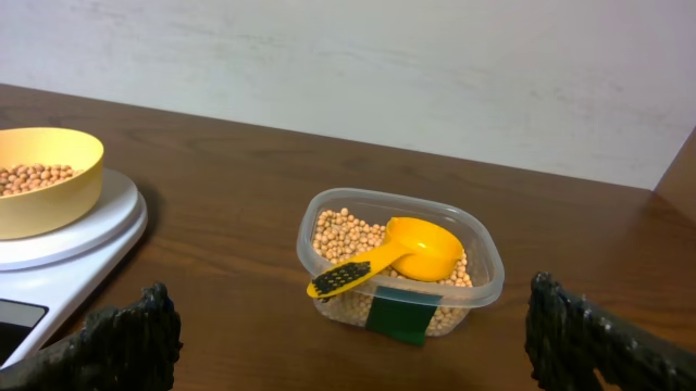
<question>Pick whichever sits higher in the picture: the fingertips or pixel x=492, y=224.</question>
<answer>Pixel x=492, y=224.</answer>
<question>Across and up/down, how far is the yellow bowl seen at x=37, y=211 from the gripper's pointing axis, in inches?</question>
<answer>left 8.7; down 1.7</answer>
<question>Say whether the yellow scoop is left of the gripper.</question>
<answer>No.</answer>
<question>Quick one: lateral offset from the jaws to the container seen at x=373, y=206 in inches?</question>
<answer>right 1.0</answer>
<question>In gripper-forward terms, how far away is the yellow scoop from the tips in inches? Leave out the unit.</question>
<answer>6.7</answer>
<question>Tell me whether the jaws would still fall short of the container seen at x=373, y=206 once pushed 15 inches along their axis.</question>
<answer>No.</answer>
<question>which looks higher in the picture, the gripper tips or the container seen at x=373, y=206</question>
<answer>The container seen at x=373, y=206.</answer>
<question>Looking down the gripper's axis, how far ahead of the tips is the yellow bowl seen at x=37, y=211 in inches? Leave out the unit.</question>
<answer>5.8</answer>
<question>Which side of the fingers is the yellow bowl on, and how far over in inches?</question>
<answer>left 8.7</answer>
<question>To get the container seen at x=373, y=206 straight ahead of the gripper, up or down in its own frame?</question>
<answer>down</answer>
